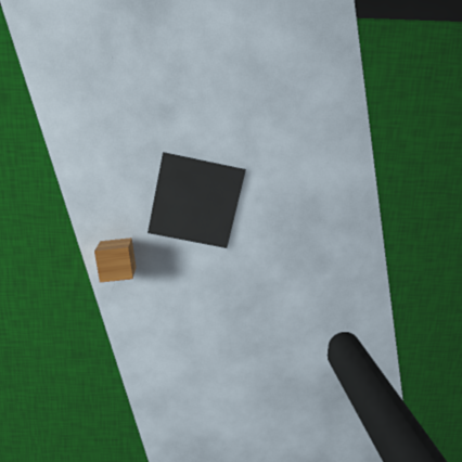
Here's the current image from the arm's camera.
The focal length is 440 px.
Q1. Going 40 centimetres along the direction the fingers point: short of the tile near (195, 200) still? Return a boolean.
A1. False

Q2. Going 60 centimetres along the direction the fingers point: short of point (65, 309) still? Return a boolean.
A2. False

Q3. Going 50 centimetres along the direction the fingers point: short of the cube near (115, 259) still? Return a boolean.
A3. False

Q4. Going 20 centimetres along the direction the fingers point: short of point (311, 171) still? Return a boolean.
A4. True

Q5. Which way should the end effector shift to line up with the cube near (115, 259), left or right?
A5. Left.

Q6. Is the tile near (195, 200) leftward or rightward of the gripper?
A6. Right.

